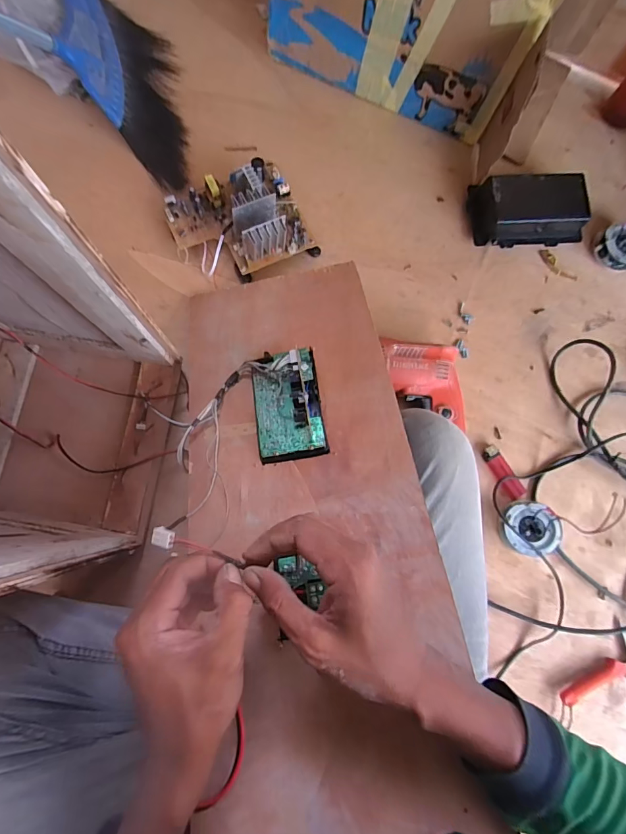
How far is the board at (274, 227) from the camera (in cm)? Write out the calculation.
Endpoints: (252, 158), (288, 258)
Real span ≈ 15.7 cm
Apparent span = √((288 - 252)² + (258 - 158)²) = 106 px
Focal length ≈ 410 px
Distance = focal length · real span / apparent span = 410 · 15.7 / 106 = 60.7 cm
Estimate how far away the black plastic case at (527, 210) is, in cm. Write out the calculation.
Endpoints: (464, 212), (590, 207)
Real span ≈ 19.1 cm
Apparent span = √((590 - 464)² + (212 - 207)²) = 126 px
Distance = focal length · real span / apparent span = 410 · 19.1 / 126 = 62.2 cm
